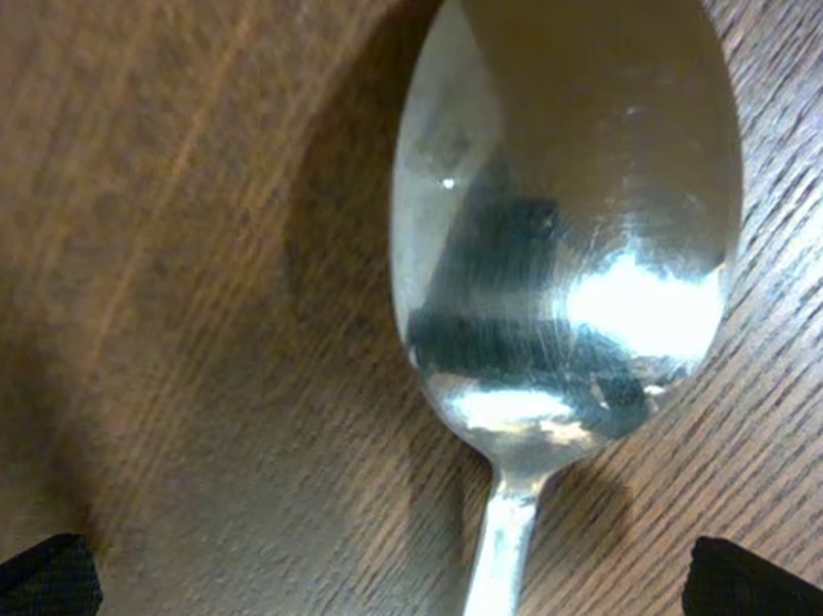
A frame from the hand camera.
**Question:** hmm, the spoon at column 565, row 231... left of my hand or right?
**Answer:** right

